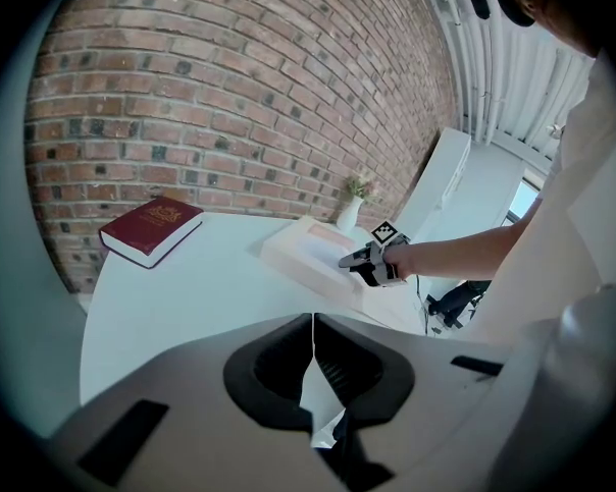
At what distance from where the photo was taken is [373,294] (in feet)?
1.481

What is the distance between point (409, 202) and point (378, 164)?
0.716m

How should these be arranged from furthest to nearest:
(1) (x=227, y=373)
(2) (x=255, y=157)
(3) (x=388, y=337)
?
(2) (x=255, y=157) → (3) (x=388, y=337) → (1) (x=227, y=373)

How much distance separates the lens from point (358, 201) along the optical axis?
0.795 m

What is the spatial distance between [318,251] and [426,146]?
1.511 meters

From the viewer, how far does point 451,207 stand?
1.676 meters

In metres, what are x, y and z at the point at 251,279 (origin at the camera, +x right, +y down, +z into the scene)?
(-0.128, 0.076, 0.334)

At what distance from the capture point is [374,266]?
37.7cm

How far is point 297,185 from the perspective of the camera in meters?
0.630

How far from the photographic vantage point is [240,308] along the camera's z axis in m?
0.267

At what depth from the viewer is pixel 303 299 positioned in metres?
0.344

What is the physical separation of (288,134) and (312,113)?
128mm

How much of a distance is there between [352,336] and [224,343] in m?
0.066

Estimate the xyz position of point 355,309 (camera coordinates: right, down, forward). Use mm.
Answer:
(120, 163, 369)

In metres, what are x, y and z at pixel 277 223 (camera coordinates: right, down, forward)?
(-0.123, -0.091, 0.618)

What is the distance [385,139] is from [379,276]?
84.4cm

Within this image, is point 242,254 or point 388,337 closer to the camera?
point 388,337

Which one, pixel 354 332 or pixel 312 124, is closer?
pixel 354 332

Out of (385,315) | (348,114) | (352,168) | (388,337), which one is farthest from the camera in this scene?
(352,168)

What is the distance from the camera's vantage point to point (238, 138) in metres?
0.393

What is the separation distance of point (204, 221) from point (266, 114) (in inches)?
15.48

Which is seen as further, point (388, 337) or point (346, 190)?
point (346, 190)

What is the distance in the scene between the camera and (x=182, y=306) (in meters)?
0.217
